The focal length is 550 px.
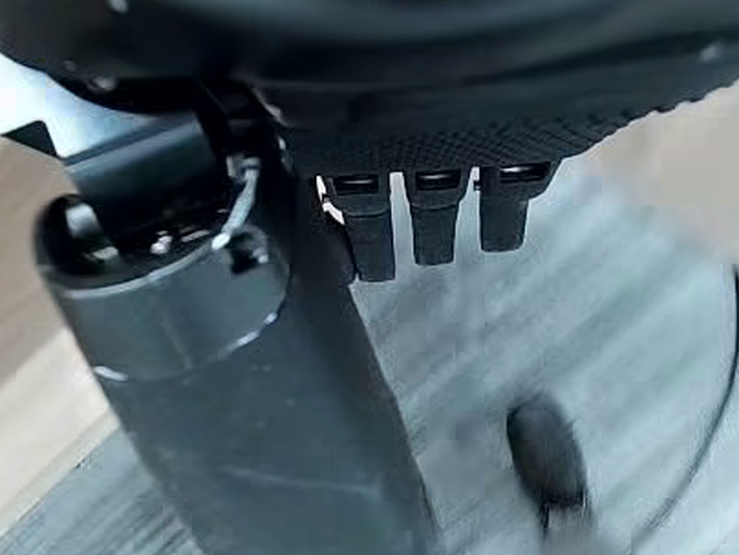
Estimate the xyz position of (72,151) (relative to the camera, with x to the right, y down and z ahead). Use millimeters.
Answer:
(-32, -14, 61)

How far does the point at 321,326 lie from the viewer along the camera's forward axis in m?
0.075

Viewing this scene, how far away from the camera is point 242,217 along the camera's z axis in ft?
0.210

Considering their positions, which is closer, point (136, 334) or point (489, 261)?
point (136, 334)

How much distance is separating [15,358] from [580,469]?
0.605 meters

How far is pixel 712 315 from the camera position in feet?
1.851

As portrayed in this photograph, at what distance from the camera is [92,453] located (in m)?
0.626

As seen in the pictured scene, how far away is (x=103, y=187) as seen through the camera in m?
0.062

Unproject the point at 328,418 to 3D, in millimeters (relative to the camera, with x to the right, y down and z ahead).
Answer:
(-6, 20, 78)

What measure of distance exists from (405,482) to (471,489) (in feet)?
1.704

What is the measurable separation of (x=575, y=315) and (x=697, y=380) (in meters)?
0.132

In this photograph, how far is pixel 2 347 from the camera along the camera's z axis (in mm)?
592

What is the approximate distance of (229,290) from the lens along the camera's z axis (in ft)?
0.212

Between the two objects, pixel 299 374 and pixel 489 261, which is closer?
pixel 299 374

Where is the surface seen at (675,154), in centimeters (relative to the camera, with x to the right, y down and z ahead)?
(21.7, -8.6, 39.9)

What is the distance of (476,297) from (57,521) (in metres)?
0.545

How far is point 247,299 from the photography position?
0.066 meters

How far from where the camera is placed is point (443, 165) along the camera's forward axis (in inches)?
3.08
